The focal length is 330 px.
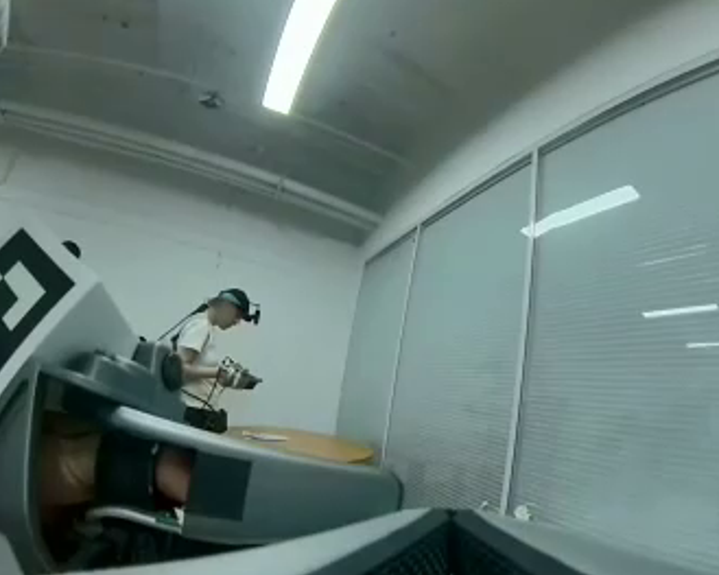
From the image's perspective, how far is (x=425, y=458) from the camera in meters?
1.630

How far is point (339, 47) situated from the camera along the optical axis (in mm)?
2702

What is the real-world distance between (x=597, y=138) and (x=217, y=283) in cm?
332.4

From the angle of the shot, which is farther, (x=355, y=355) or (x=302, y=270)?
(x=302, y=270)

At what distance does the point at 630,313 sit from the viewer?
0.821 m

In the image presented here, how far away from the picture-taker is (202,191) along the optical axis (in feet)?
11.855

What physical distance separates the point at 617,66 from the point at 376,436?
8.665ft

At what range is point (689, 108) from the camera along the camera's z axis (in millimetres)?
770

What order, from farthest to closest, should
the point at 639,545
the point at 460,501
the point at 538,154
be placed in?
the point at 538,154
the point at 460,501
the point at 639,545

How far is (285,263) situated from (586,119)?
2.997 meters

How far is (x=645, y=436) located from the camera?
25.25 inches

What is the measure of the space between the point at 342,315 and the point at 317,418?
3.535 feet

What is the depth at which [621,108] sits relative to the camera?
106.5cm

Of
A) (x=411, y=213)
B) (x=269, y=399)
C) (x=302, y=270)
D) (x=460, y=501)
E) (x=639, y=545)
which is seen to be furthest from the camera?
(x=302, y=270)

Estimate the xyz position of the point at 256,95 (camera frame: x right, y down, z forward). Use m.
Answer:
(-1.028, -1.821, 3.093)

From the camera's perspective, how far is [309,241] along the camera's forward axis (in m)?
3.737

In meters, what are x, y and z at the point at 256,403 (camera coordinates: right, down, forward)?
(-1.010, 1.062, 3.075)

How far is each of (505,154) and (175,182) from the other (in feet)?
10.956

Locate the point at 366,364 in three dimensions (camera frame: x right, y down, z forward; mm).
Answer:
(43, 654, 2823)

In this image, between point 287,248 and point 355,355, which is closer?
point 355,355

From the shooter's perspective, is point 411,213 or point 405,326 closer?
point 405,326

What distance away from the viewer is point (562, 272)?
115.1 centimetres

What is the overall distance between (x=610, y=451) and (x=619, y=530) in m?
0.249
